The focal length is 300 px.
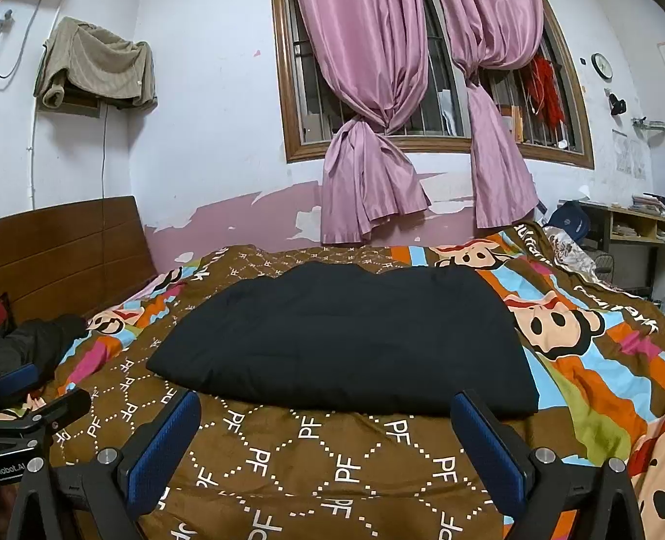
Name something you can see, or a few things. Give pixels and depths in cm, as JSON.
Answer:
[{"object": "black garment", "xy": [345, 337], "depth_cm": 33.1}, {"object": "brown patterned bedspread", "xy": [331, 478], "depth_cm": 24.8}]

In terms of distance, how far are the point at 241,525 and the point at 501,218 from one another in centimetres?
144.0

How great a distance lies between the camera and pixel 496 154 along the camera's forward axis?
1175 millimetres

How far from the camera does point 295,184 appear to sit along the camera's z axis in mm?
1356

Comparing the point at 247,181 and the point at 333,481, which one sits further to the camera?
the point at 247,181

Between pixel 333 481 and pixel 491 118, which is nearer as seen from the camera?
pixel 333 481

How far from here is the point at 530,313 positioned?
1.868ft

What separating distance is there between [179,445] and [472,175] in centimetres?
149.5

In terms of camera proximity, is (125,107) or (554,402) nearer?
(554,402)

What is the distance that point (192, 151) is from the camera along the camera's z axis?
4.338ft

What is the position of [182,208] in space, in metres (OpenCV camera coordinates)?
(-0.771, -0.339, 1.398)

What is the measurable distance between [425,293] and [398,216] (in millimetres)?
998

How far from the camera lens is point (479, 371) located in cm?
28.3

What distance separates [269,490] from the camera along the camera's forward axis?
0.246 meters

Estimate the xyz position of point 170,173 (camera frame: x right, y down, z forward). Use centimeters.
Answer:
(-83.3, -53.0, 134.9)

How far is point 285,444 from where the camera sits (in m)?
0.295

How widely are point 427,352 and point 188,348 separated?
1.056 ft

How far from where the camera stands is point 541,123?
1215 mm
